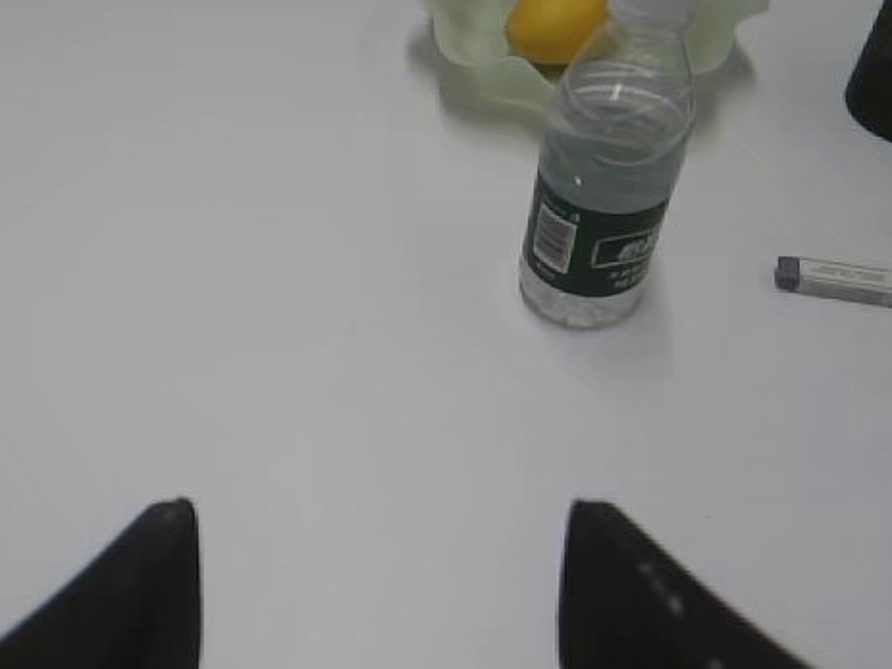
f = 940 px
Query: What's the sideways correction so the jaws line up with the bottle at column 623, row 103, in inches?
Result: My estimate is 3.9 inches to the right.
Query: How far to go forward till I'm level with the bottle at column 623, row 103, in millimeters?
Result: 273 millimeters.
